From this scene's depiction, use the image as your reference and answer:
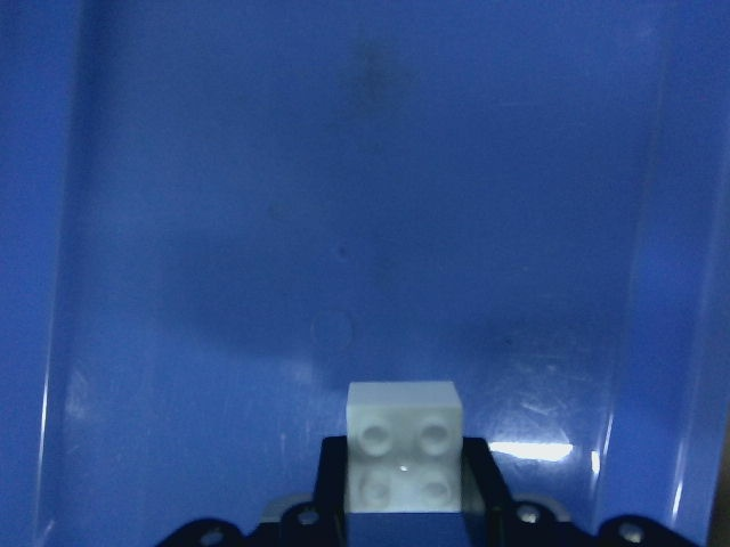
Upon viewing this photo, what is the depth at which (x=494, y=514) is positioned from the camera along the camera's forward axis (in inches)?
4.58

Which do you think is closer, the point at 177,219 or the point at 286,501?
the point at 286,501

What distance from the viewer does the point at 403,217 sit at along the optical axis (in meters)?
0.199

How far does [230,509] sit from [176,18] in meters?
0.189

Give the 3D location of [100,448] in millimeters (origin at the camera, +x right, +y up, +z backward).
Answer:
(-105, -68, -207)

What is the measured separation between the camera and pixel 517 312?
201mm

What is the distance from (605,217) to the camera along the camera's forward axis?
0.198 m

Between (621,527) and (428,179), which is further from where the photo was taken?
(428,179)

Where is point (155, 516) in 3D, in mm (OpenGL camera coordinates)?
(-84, -95, -209)

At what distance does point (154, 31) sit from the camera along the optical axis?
0.197 metres

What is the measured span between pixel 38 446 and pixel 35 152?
11.3 centimetres

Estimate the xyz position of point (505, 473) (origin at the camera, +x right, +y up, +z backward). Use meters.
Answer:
(0.053, -0.077, -0.205)

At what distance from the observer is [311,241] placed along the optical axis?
0.201 metres

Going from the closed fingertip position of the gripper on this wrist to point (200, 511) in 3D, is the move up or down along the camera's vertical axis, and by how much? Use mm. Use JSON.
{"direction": "down", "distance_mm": 35}

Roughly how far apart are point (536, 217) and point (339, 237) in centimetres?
7.4

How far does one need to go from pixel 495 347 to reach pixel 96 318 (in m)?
0.154

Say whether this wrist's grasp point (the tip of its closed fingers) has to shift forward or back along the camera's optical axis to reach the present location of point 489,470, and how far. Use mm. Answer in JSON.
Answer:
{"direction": "back", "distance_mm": 24}

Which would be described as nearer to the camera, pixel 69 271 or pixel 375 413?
pixel 375 413

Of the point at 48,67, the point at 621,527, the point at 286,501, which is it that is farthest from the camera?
the point at 48,67

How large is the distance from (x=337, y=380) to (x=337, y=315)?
25 millimetres

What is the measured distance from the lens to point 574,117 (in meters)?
0.196

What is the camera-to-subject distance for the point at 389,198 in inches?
7.83

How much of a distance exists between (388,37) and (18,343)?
6.94 inches

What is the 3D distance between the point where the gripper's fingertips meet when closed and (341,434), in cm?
5.0

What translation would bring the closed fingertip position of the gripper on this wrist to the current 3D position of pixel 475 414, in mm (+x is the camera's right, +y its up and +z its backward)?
(29, 4, -43)

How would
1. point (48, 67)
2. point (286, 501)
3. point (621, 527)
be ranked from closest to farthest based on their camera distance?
point (621, 527) → point (286, 501) → point (48, 67)

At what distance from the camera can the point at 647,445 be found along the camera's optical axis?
7.37 inches
